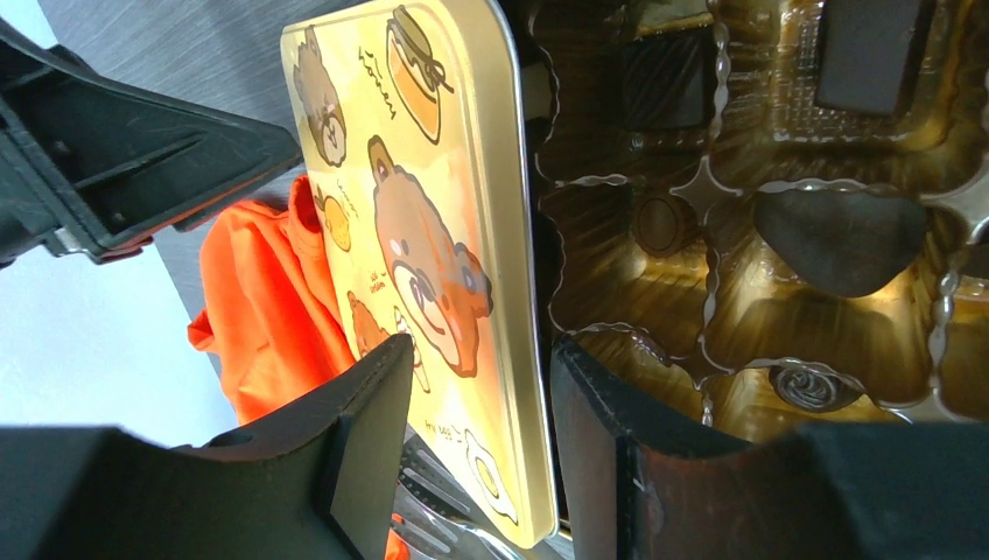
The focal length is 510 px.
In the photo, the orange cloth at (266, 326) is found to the left of the gripper.
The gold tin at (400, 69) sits 78 mm from the gripper's fingertips.
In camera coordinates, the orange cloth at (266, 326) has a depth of 311 mm.
